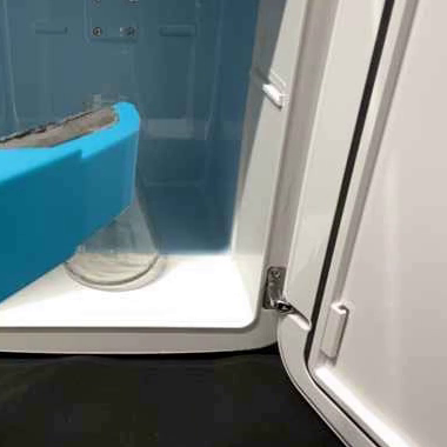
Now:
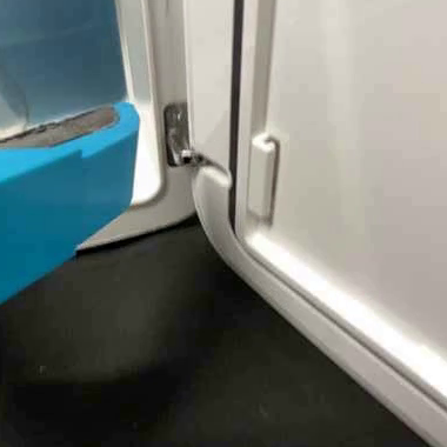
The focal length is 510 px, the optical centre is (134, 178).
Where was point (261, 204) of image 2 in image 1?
[331, 348]
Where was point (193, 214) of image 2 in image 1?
[275, 344]
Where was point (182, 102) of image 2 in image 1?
[284, 266]
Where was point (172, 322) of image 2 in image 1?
[252, 422]
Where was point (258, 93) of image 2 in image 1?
[340, 277]
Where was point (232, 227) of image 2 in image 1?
[305, 359]
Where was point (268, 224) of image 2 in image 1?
[333, 362]
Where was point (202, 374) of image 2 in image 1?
out of view
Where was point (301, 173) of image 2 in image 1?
[362, 332]
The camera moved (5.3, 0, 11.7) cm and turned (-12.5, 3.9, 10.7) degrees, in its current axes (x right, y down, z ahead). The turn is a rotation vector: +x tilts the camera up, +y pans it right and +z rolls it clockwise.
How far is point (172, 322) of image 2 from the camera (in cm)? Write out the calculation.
Match in image 1: (252, 422)
Lens distortion: small
With the camera's turn undone = (252, 422) rotated by (12.5, -3.9, -10.7) degrees = (239, 274)
Shift in x = 239 - 172 = 67 px
Pixels from centre = 239 - 134 = 105 px
Depth = (focal length × move right - pixels from centre × move ahead) / shift = (510 × 5.3 - 105 × 11.7) / 67 = (2703 - 1228.5) / 67 = 1474.5 / 67 = 22.0 cm
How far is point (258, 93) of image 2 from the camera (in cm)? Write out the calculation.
Match in image 1: (340, 277)
Lens distortion: small
With the camera's turn undone = (340, 277) rotated by (12.5, -3.9, -10.7) degrees = (303, 129)
Shift in x = 303 - 258 = 45 px
Pixels from centre = 303 - 134 = 169 px
Depth = (focal length × move right - pixels from centre × move ahead) / shift = (510 × 5.3 - 169 × 11.7) / 45 = (2703 - 1977.3) / 45 = 725.7 / 45 = 16.1 cm
